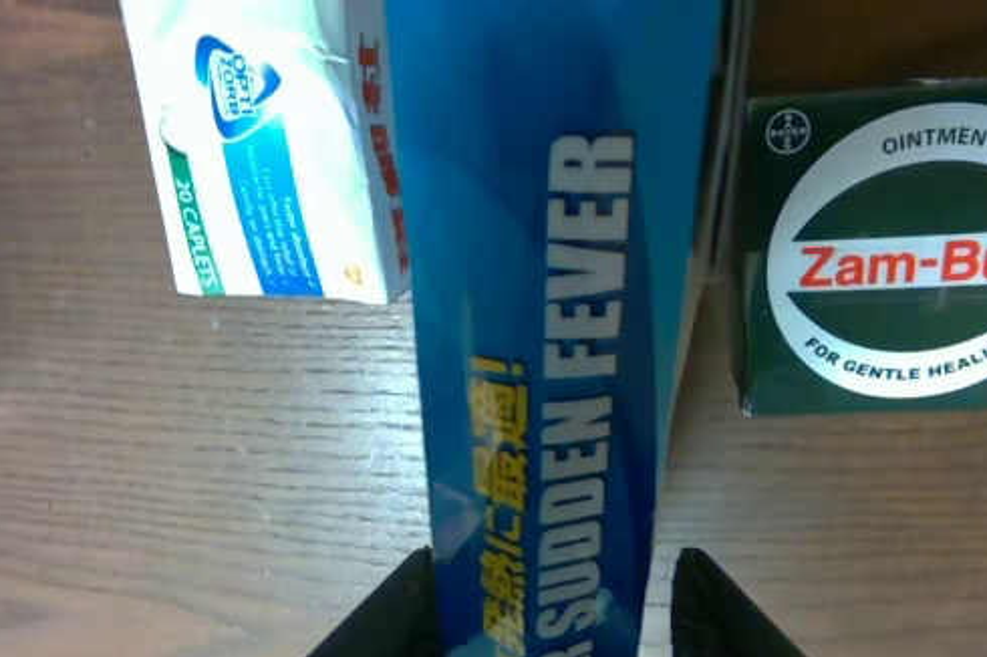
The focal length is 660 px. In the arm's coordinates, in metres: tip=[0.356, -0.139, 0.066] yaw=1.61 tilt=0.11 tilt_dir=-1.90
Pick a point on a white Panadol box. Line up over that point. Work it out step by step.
White Panadol box: at (262, 71)
Where the gripper would land: (591, 381)
Error right in the image ~ -0.059 m
Error up in the image ~ 0.072 m
Image right, in the arm's axes = (cos(yaw), sin(yaw)) = (cos(1.61), sin(1.61)) = (-0.039, 0.999)
Image up, in the arm's axes = (-sin(yaw), cos(yaw)) = (-0.999, -0.039)
Move = error right * image right + error up * image up = -0.059 * (-0.039, 0.999) + 0.072 * (-0.999, -0.039) = (-0.070, -0.062) m
New position = tip + move = (0.356, -0.139) + (-0.070, -0.062) = (0.286, -0.201) m
Distance to move = sqrt((-0.070)**2 + (-0.062)**2) = 0.094 m
Lined up before the move (within 0.02 m)? 0.094 >= 0.02, so no
